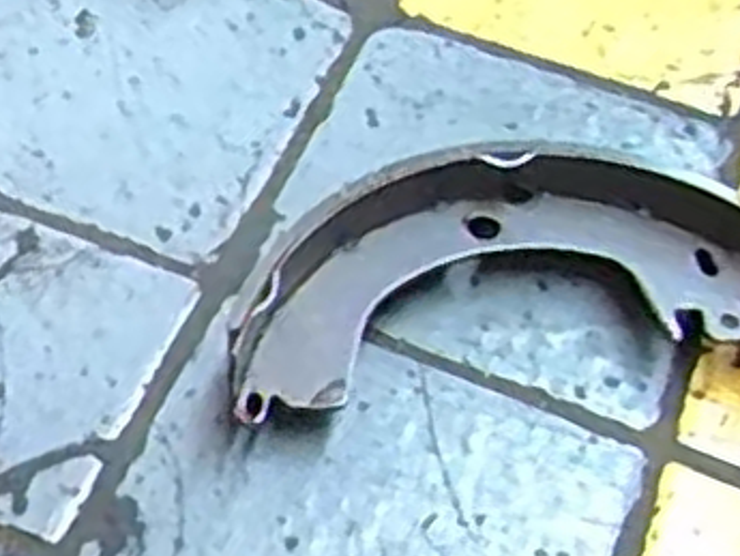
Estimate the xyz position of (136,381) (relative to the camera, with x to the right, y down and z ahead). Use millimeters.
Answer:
(-74, 32, 412)

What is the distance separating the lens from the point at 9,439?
0.39 meters

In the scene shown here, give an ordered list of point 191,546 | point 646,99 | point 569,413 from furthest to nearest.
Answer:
point 646,99 > point 569,413 > point 191,546

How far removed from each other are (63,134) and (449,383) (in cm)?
16.9

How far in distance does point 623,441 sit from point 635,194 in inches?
3.31

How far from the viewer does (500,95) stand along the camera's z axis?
0.51 meters

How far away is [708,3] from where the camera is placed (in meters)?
0.56

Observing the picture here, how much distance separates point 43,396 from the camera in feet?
1.32

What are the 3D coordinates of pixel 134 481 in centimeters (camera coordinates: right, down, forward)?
(-7.1, 6.1, 39.1)

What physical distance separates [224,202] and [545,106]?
0.13 m

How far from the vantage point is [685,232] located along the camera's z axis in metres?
0.44

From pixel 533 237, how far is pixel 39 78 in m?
0.20

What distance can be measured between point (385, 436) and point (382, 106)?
14.8 cm

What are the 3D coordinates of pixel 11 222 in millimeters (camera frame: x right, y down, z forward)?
(-123, -19, 446)

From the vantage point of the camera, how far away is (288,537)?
384mm

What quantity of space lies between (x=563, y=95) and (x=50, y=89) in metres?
0.20

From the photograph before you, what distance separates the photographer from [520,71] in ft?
1.71

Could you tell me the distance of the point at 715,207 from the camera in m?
0.43

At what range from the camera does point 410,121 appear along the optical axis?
0.50 m

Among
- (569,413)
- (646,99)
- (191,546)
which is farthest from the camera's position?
(646,99)

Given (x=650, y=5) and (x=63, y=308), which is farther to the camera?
(x=650, y=5)

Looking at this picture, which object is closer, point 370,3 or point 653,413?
point 653,413

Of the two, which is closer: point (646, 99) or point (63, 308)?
point (63, 308)
